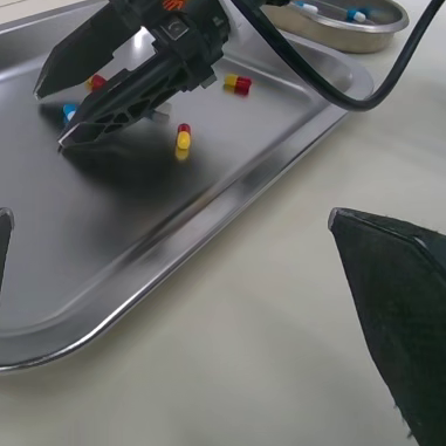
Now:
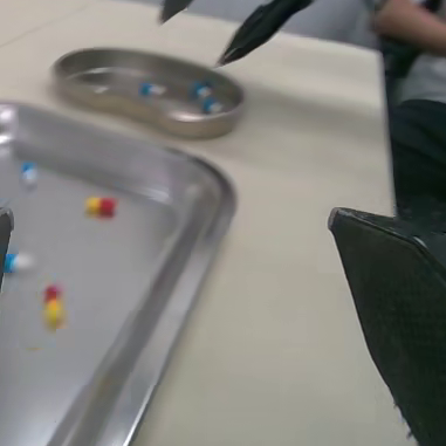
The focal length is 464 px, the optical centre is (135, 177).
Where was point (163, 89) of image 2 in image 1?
[318, 9]
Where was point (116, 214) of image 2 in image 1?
[249, 94]
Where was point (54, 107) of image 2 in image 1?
hidden
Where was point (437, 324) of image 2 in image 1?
on the gripper
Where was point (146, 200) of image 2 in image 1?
[281, 87]
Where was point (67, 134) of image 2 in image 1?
hidden
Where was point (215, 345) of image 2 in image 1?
[326, 193]
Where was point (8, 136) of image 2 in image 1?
hidden
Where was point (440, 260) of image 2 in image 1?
on the gripper
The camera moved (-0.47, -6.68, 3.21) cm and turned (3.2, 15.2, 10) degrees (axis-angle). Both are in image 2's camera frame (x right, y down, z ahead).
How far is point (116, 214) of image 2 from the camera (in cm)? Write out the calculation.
Same point in image 1: (249, 94)
Lens distortion: small
With the camera's turn undone = (249, 94) rotated by (-3.2, -15.2, -10) degrees = (111, 115)
Parallax in y = 115 - 214 = -99 px
Pixels from centre = 115 - 177 = -62 px
Depth = (focal length × move down - pixels from centre × move ahead) / parallax = (464 × (-6.68) - (-62) × 3.21) / (-99) = (-3099.52 - (-199.02)) / (-99) = -2900.5 / (-99) = 29.3 cm
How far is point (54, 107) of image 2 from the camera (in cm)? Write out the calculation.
Same point in image 1: hidden, so can't triangulate
Depth by eye ≈ 38.4 cm
